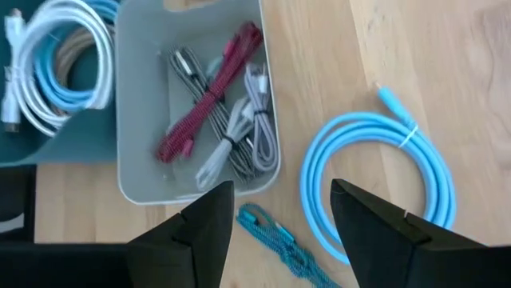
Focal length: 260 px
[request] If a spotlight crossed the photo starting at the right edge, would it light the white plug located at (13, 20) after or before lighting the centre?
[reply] after
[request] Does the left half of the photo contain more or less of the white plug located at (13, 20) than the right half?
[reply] more
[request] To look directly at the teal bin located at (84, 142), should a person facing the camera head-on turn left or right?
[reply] right
